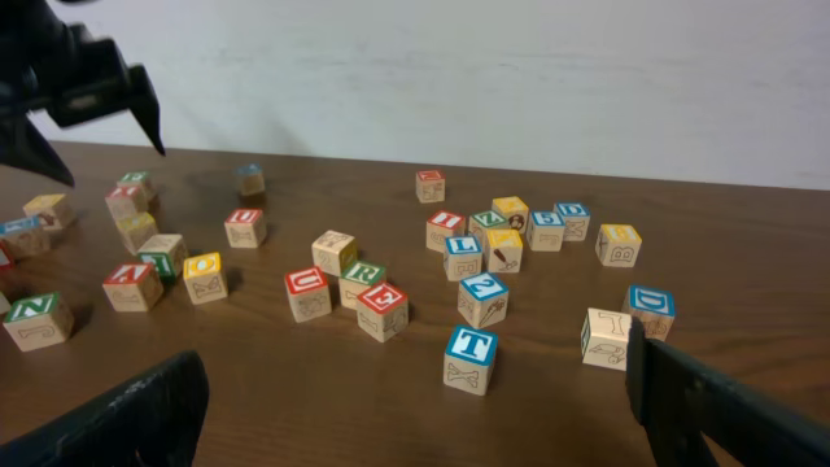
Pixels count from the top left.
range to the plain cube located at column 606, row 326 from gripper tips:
248 millimetres
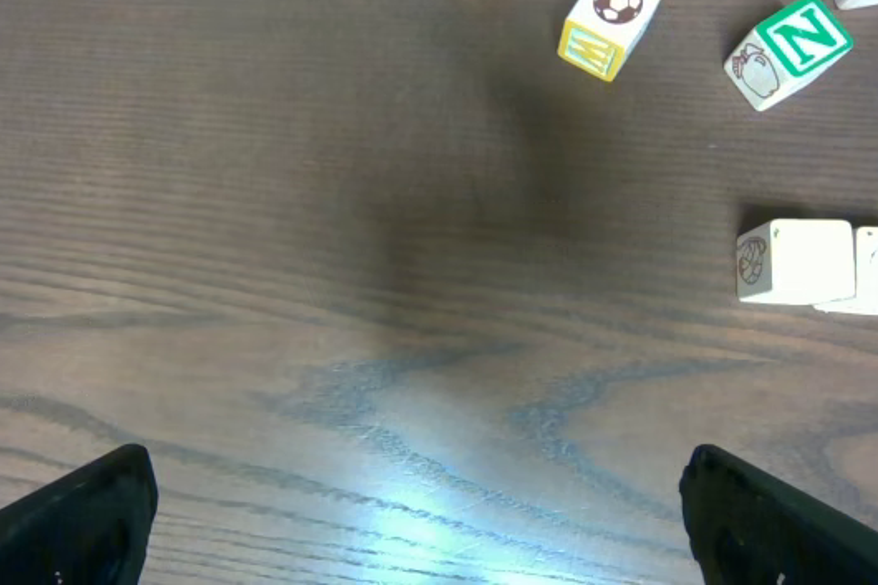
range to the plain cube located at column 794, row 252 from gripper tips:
193 millimetres
